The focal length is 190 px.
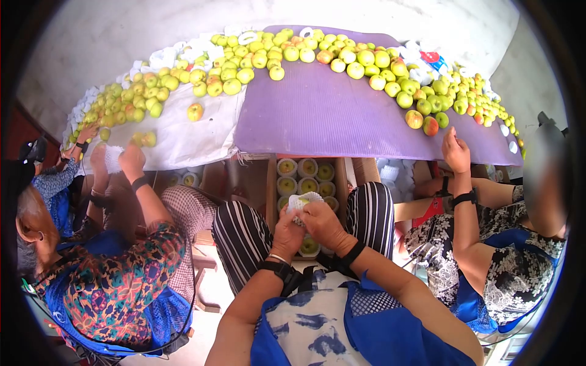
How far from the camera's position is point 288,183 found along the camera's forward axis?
29.32 inches

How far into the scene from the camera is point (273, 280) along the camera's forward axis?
0.34 meters

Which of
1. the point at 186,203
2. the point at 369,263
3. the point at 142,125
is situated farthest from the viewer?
the point at 142,125

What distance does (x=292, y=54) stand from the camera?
626 millimetres

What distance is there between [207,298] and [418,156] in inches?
42.70

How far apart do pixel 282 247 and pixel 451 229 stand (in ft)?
1.55

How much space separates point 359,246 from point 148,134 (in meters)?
0.75

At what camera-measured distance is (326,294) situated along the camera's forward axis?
30.0cm

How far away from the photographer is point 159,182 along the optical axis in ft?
2.57

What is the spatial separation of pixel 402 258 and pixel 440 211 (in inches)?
11.58

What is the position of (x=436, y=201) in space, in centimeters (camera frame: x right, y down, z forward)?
(66.4, 9.1, 63.3)

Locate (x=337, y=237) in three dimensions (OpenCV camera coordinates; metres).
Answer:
(0.109, 0.123, 0.387)

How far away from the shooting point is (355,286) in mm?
286

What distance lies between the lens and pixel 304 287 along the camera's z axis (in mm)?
367

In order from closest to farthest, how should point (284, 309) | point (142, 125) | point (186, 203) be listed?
point (284, 309), point (186, 203), point (142, 125)

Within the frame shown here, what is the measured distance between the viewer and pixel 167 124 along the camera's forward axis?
1.936 ft

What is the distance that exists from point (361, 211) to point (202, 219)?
0.45 meters

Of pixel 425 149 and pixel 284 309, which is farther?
pixel 425 149

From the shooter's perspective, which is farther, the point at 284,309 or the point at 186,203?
the point at 186,203

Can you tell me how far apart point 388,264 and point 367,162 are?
1.579ft

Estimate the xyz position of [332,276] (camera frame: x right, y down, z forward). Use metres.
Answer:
(0.103, 0.219, 0.383)

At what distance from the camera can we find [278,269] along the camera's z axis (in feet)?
1.19

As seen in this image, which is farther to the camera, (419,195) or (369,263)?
(419,195)
